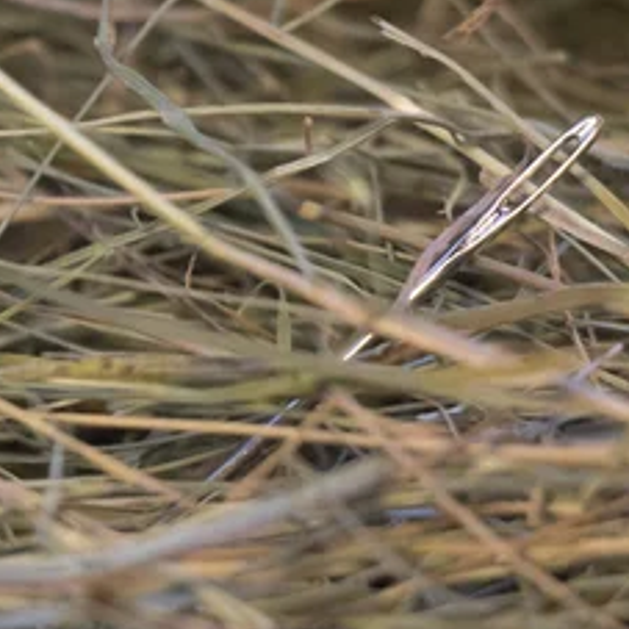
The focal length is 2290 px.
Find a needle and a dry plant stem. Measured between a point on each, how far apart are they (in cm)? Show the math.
Needle: at (461, 247), depth ≈ 20.9 cm
Dry plant stem: at (65, 128), depth ≈ 20.8 cm
Offset across the image ≈ 3.8 cm
Depth offset = 20.9 - 20.8 = 0.1 cm
Distance = √(offset across the image² + depth offset²) = √(3.8² + 0.1²) = 3.8 cm
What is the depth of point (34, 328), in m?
0.21
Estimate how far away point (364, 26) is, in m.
0.26
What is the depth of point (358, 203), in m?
0.23
